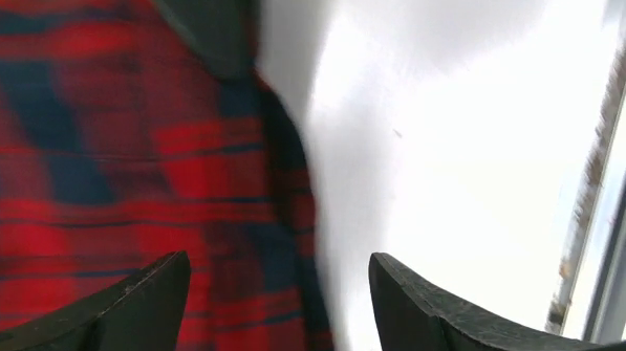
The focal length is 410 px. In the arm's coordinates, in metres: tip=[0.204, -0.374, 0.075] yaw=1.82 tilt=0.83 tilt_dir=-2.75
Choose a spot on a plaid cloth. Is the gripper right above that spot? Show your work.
Plaid cloth: pixel (107, 156)
Where the gripper would land: (294, 238)
Gap right in the image: about -0.083 m
Gap up in the image: about 0.039 m
Image right, in the arm's axes = (cos(yaw), sin(yaw)) = (cos(1.82), sin(1.82)) = (-0.247, 0.969)
Image up, in the arm's axes = (-sin(yaw), cos(yaw)) = (-0.969, -0.247)
Move = gap right * image right + gap up * image up = -0.083 * (-0.247, 0.969) + 0.039 * (-0.969, -0.247) = (-0.017, -0.090) m
New position = tip + move = (0.204, -0.374) + (-0.017, -0.090) = (0.187, -0.464) m
Distance to move = sqrt((-0.017)^2 + (-0.090)^2) = 0.092 m
Lined up (within 0.02 m)? 0.092 >= 0.02, so no
